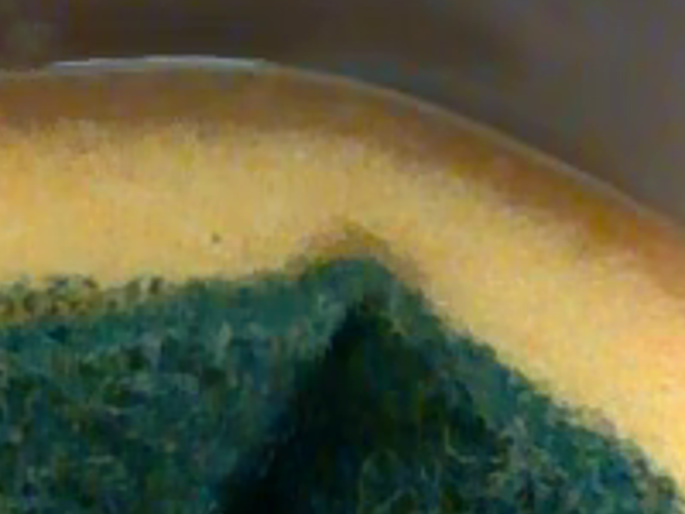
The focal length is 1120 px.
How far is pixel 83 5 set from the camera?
0.249 feet

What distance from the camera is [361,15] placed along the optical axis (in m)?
0.08

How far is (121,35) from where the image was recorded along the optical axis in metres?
0.08

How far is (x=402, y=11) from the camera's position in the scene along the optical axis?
0.08 metres

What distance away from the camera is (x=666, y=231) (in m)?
0.09

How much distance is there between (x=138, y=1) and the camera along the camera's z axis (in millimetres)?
77

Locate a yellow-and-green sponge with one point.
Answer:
[299, 340]
